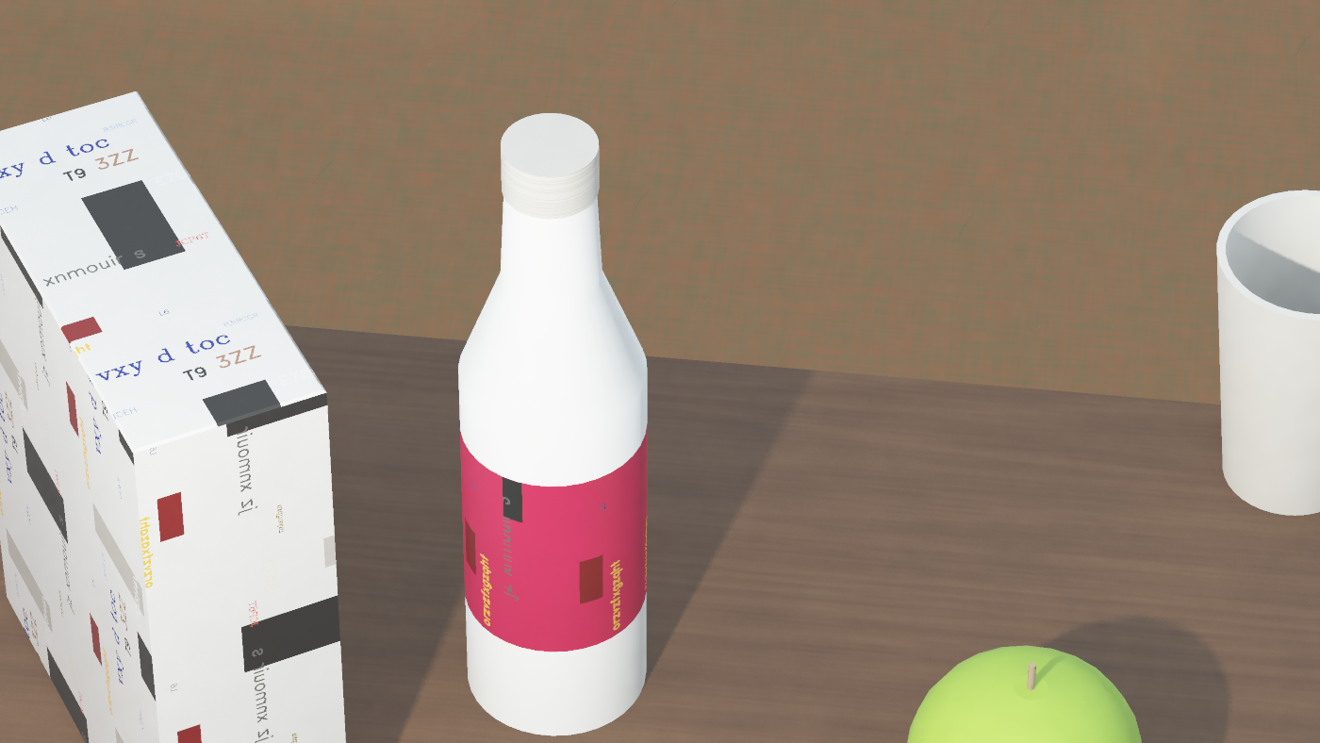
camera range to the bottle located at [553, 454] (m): 1.60
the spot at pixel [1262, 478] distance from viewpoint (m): 1.75
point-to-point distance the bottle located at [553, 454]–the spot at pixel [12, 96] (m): 1.63
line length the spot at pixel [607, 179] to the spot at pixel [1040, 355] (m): 0.30
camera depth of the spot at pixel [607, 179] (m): 3.11
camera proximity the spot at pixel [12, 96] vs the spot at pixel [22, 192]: spot at pixel [22, 192]
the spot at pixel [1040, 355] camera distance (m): 3.00
